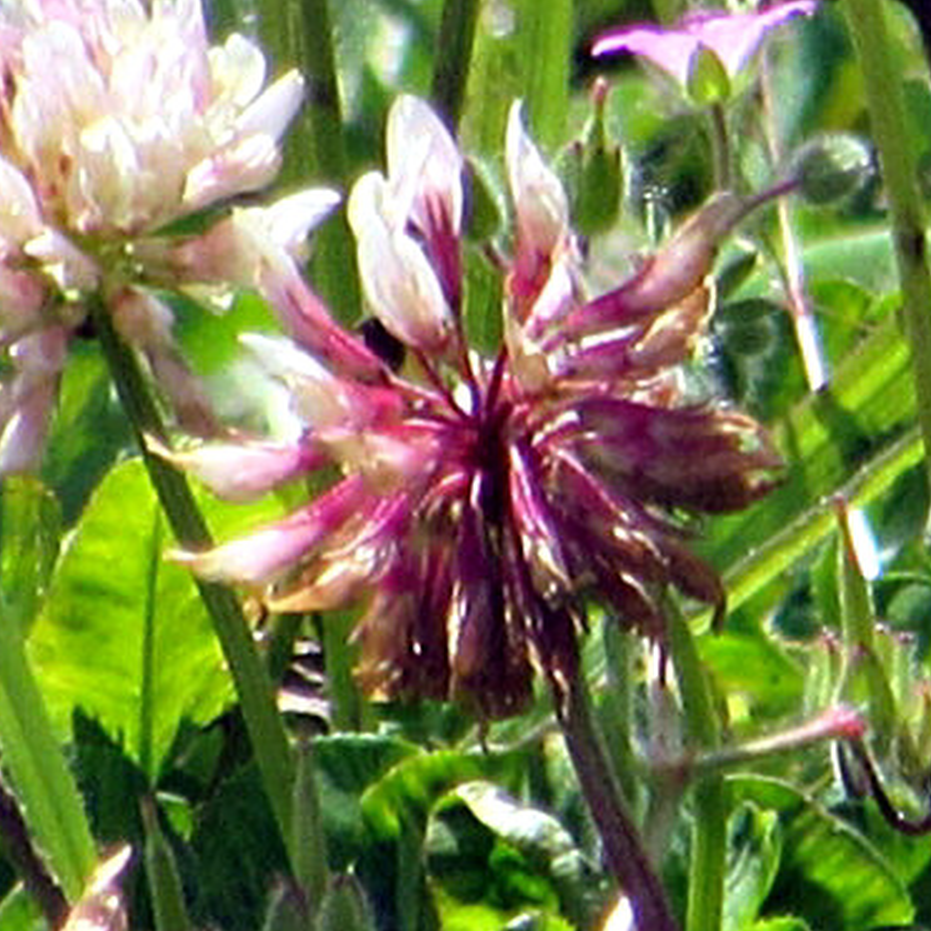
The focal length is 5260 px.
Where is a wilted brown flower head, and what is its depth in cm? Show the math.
Location: (486, 434)
Edges: (401, 694), (556, 178)
Span in the image = √((556 - 401)² + (694 - 178)²) = 539 px
Physical span ≈ 2.0 cm
Depth = focal length × physical span / span in the image = 5260 × 2.0 / 539 = 19.5 cm
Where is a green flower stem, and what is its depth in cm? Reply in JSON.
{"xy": [919, 346], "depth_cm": 20.2}
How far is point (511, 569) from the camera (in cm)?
19.0
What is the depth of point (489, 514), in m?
0.191
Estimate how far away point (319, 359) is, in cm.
19.4
